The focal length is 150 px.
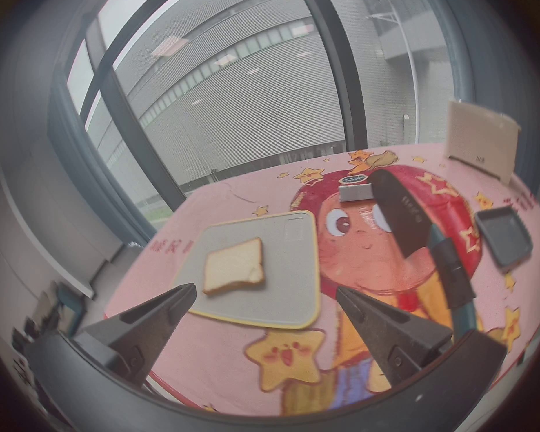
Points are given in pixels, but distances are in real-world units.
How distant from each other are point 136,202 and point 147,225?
1.406 ft

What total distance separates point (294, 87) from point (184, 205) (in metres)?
0.778

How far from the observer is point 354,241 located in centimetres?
20.1

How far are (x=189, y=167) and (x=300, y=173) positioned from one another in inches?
41.53

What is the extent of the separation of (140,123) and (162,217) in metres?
1.160

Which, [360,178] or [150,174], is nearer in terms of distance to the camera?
[360,178]

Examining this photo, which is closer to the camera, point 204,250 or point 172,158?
point 204,250

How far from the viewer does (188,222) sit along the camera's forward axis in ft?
1.362

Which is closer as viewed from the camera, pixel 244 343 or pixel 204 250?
pixel 244 343

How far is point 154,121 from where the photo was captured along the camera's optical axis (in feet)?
2.777

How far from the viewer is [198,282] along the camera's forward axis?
229 millimetres

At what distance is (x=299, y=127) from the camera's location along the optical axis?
76.6 centimetres

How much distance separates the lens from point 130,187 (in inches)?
54.91

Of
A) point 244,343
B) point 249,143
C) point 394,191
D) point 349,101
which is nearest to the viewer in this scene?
point 244,343

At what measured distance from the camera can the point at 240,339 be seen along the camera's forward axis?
0.484 feet

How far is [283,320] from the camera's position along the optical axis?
5.95 inches

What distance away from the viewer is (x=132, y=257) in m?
1.819

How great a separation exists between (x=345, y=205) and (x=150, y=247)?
538 millimetres

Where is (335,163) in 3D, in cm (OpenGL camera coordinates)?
(18.4, 14.8, -39.2)

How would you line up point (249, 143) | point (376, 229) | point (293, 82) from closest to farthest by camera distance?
point (376, 229) → point (293, 82) → point (249, 143)

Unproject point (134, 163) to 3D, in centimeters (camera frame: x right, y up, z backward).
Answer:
(-132.9, 51.2, -111.4)

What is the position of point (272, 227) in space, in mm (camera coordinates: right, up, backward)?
(4, -21, -278)

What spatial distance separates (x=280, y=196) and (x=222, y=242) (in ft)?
0.547
